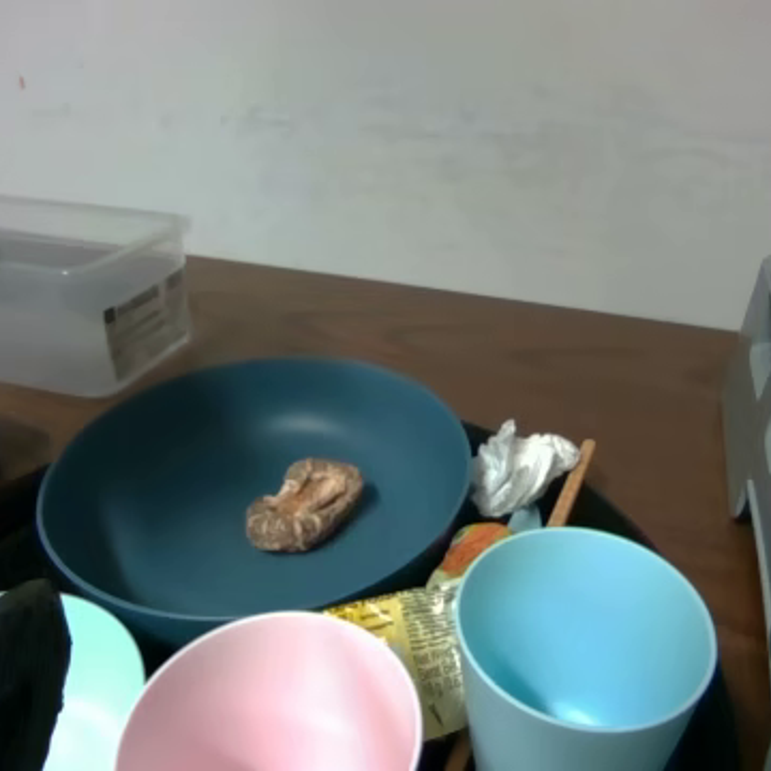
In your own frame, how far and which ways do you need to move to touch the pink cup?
1.6 inches to the left, 4.1 inches down and 3.2 inches forward, relative to the hand.
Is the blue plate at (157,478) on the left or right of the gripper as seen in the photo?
Left, no doubt.
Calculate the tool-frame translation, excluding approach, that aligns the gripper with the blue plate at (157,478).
To center the blue plate at (157,478) on the tool axis, the gripper moves 5.7 inches to the left and 5.3 inches down.
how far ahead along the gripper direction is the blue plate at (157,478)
I'd say 9.8 inches.
